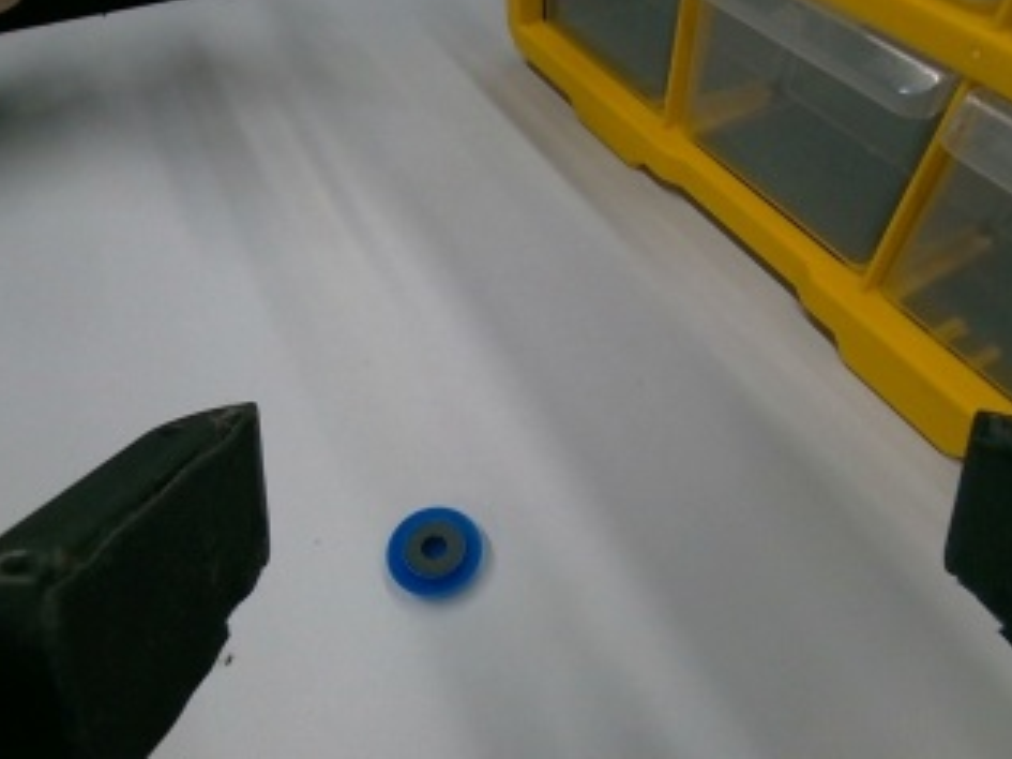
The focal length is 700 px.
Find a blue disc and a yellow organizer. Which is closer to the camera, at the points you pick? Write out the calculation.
Blue disc: pixel (435, 554), depth ≈ 21.8 cm
Yellow organizer: pixel (958, 33), depth ≈ 18.8 cm
Compare the depths: 18.8 < 21.8
Closer to the camera: yellow organizer
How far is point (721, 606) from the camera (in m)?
0.210
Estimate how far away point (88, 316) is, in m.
0.282
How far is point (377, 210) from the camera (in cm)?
32.5
